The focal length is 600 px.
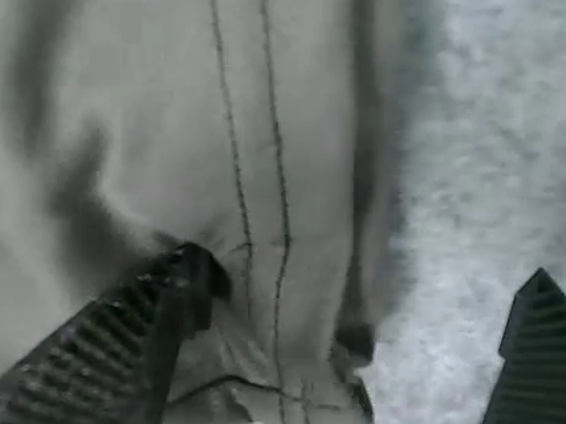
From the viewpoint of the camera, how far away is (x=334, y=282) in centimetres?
11.2

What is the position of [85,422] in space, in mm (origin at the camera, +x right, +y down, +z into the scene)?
(-27, 29, 84)

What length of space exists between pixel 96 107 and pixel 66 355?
0.044 m

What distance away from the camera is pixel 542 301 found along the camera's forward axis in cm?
11.1

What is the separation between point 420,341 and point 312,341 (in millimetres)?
27

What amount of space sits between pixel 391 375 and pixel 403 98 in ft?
0.210

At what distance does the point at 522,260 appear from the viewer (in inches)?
4.75

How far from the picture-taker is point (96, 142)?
110mm

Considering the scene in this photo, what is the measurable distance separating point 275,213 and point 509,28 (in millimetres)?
50

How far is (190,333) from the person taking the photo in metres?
0.119

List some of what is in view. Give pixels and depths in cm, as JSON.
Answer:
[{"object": "folded olive-grey cloth shirt", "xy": [24, 73], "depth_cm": 10.5}]

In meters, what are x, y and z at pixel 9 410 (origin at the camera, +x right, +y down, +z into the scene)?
(-0.038, 0.027, 0.083)

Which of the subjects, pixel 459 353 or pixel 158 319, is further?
pixel 459 353

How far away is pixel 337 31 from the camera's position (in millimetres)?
94

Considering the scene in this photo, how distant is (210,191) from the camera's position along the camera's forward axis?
4.33 inches

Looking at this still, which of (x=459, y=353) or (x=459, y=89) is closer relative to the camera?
(x=459, y=89)

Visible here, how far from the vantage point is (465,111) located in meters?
0.105

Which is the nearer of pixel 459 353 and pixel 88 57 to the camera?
pixel 88 57
